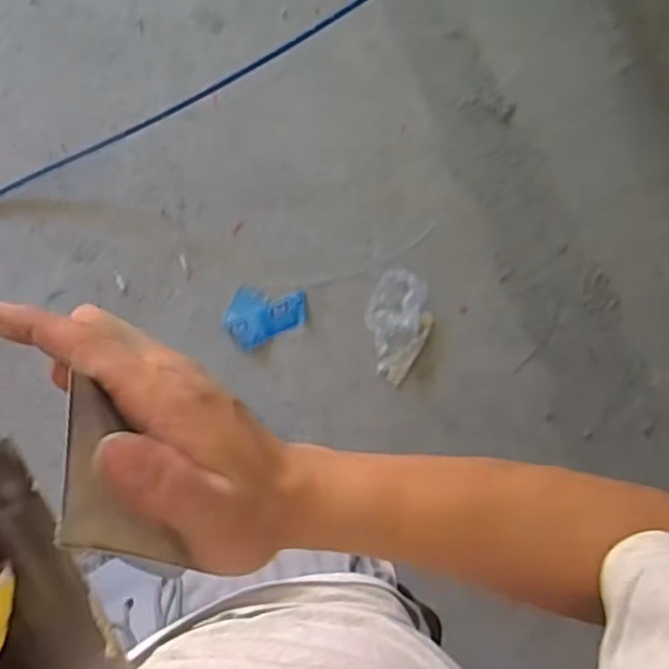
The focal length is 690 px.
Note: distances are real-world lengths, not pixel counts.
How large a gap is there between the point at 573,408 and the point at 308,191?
73.8 centimetres

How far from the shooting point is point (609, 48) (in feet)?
4.584

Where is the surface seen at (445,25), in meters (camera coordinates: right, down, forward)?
(0.224, -0.620, 1.378)

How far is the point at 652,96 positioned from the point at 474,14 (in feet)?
1.325

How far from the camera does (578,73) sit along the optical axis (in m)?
1.399

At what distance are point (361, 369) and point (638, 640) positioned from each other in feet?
3.553

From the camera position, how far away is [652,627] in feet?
1.011

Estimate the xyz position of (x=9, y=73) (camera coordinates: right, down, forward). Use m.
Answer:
(-0.609, -0.490, 1.287)

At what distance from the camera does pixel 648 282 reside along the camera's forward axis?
149.8 cm

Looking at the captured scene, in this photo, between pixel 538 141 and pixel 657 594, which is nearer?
pixel 657 594

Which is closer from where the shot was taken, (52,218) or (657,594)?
(657,594)

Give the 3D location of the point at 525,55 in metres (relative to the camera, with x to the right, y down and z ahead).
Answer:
(0.389, -0.567, 1.395)

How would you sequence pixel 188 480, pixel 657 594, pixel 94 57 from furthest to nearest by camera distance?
pixel 94 57
pixel 657 594
pixel 188 480

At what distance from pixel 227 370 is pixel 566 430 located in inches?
29.56

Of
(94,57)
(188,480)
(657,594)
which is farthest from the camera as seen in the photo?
(94,57)

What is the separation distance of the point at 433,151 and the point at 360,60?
0.237 metres

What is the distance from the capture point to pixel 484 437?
1.476 metres

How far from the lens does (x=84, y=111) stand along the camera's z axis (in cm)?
129.7

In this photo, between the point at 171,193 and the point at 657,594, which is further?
the point at 171,193

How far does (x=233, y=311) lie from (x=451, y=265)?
461 mm

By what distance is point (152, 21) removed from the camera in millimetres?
1328

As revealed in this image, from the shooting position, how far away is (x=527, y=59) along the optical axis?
1.396 metres

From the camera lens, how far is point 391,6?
133.6 cm
